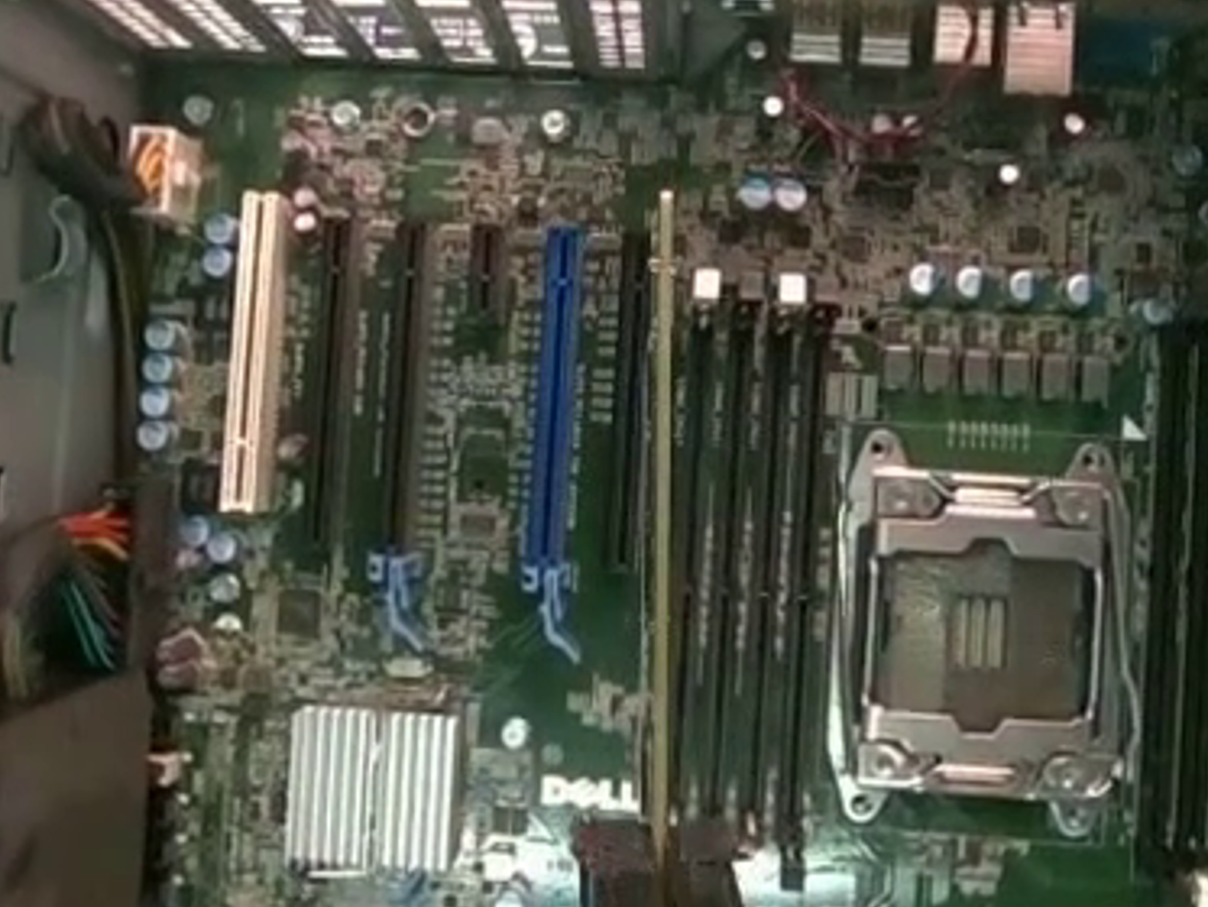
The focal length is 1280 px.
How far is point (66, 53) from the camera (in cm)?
31.4
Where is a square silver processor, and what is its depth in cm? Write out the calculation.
Position in the image: (976, 581)
Edge pixels: (979, 793), (984, 473)
Size in the image = sqrt((984 - 979)^2 + (793 - 473)^2) = 320 px
Actual size ≈ 8.3 cm
Depth = focal length * actual size / size in the image = 1280 * 8.3 / 320 = 33.2 cm
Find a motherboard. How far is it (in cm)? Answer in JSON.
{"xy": [798, 455], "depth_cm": 34.0}
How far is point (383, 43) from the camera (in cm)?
33.2
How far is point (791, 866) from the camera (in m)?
0.335
